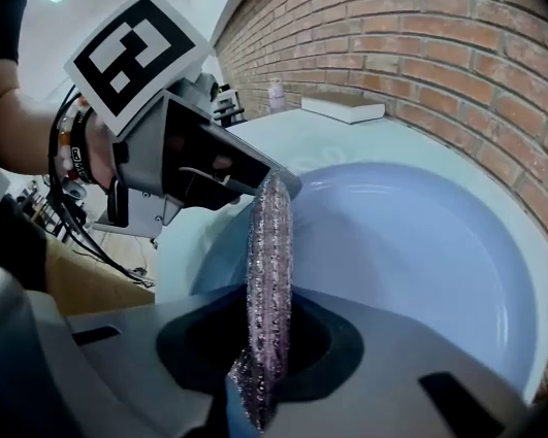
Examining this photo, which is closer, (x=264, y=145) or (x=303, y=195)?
(x=303, y=195)

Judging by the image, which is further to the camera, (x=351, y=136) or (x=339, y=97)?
(x=339, y=97)

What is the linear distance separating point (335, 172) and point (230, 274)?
0.137 meters

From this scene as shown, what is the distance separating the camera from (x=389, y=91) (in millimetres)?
301

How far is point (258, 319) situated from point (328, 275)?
0.261 feet

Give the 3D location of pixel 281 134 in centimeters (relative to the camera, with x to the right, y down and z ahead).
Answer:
(1.8, -19.0, 32.5)

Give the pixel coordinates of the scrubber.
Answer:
[271, 242]

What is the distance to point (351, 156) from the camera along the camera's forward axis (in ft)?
0.778

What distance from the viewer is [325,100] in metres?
0.358

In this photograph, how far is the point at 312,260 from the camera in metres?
0.135

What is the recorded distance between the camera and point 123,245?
3.472ft

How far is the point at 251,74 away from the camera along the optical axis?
981 mm

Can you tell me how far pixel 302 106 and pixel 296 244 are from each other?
501mm

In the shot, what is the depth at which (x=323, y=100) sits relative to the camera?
0.360 meters

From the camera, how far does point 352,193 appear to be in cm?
15.3

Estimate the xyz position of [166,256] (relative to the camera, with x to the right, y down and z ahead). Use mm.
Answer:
(-126, 46, 160)

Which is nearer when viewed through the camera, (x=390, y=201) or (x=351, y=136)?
(x=390, y=201)

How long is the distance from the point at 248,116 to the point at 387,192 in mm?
1846
